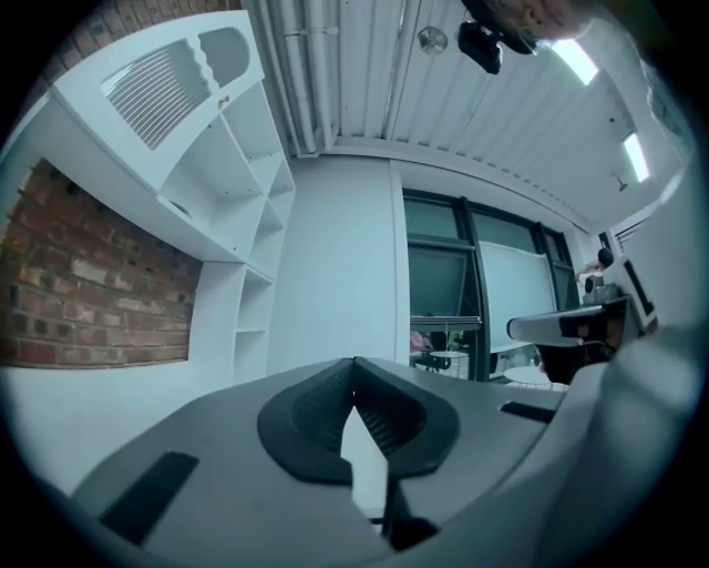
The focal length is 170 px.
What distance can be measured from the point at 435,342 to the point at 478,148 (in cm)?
213.0

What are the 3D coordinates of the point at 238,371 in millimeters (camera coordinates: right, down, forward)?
(-570, 451, 677)

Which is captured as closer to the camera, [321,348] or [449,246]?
[321,348]

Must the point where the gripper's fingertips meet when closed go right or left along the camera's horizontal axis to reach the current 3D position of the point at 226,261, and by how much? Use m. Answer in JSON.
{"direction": "left", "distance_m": 0.493}

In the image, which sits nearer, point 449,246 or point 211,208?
point 211,208

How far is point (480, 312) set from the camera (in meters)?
1.368

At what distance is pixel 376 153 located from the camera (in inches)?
54.70

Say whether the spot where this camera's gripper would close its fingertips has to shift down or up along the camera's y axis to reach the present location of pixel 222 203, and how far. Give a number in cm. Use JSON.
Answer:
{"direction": "up", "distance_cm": 39.7}

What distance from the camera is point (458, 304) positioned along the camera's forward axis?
1612 millimetres

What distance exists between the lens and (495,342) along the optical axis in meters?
1.359

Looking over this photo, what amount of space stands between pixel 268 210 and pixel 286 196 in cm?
27.7

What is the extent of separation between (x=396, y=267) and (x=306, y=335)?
0.775m

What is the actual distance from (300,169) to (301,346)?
154.9 centimetres

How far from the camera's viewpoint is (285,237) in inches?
47.06

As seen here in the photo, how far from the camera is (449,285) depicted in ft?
5.335

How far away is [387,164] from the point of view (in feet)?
4.802

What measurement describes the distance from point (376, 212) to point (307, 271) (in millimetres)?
722

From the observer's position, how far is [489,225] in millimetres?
1761

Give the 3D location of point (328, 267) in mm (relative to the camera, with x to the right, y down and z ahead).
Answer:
(-175, -90, 1156)

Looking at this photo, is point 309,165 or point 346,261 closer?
point 346,261

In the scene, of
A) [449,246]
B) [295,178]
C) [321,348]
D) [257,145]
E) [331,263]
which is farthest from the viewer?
[449,246]

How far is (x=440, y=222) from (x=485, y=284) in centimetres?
84.9

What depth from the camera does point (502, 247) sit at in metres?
1.633

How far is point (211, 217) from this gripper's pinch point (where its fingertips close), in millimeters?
833

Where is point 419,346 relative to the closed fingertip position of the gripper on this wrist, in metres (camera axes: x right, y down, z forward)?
(0.634, 0.591, 1.396)

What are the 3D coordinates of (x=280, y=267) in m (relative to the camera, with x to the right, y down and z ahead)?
(-0.518, -0.091, 1.135)

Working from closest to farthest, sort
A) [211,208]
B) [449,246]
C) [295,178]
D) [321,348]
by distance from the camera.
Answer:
[211,208] < [321,348] < [295,178] < [449,246]
